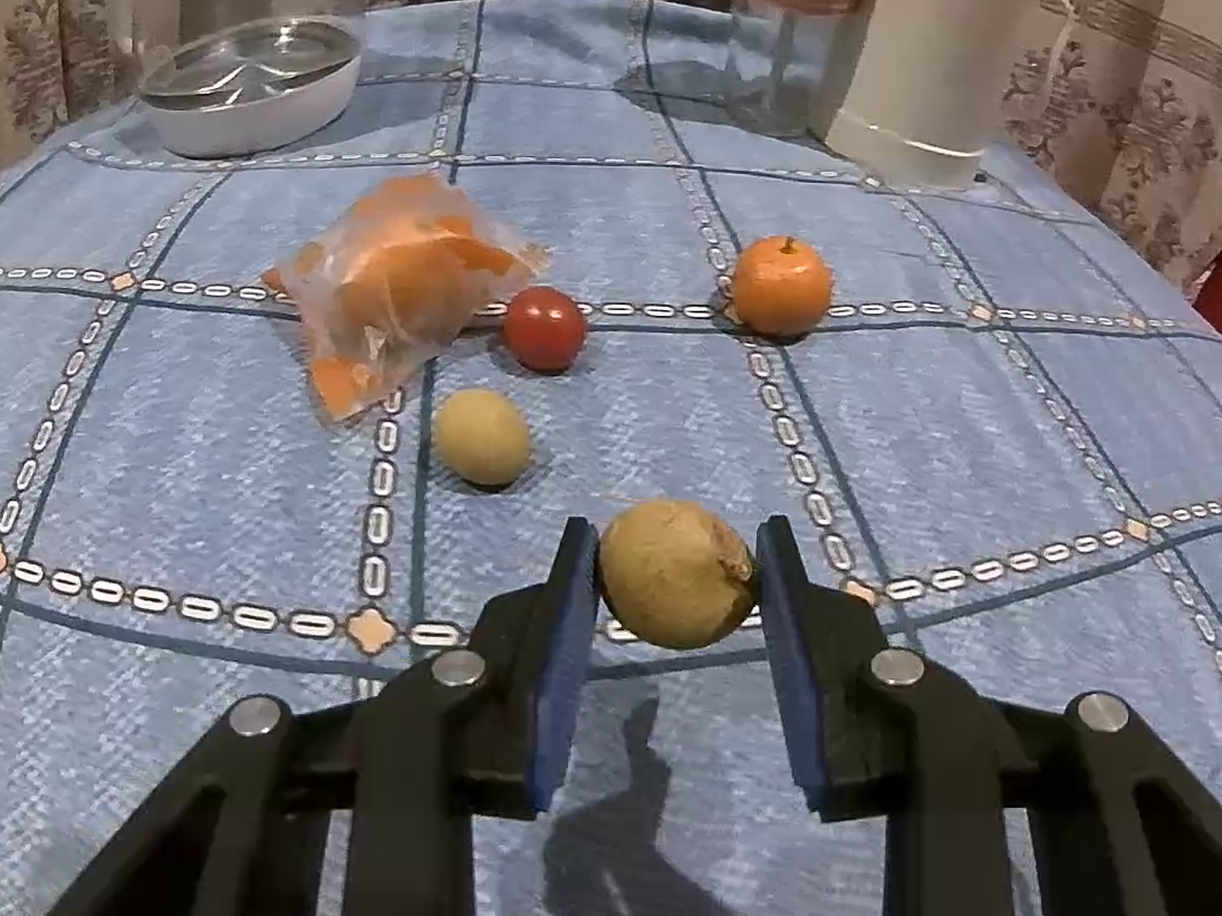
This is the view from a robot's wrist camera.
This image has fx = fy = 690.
Reading the picture downward from its upper edge, which comes last, the brown kiwi located at (676, 575) or the tangerine located at (782, 287)?
(A) the brown kiwi
(B) the tangerine
(A) the brown kiwi
Flicking between left and right images of a stereo camera here, which would appear to jump more: the tangerine located at (782, 287) or the brown kiwi located at (676, 575)?
(A) the tangerine
(B) the brown kiwi
(B) the brown kiwi
A gripper starting at the camera moves straight at a fixed speed. Which of the brown kiwi located at (676, 575) or the tangerine located at (782, 287) takes more time to reach?
(A) the tangerine
(B) the brown kiwi
(A) the tangerine
If a box is put right beside the white flask located at (953, 6) on its right-hand side in the picture, is it horizontally closer to the brown kiwi located at (676, 575) than the white flask located at (953, 6) is?
(A) no
(B) yes
(A) no
If they were exactly equal in size, which would fill more of the frame: the red tomato located at (546, 329) or the white flask located at (953, 6)?
(A) the red tomato
(B) the white flask
(A) the red tomato
Rotate this picture by 180°. Which side is the tangerine located at (782, 287) on relative to the small tan fruit located at (481, 437), right or left?
(A) right
(B) left
(B) left
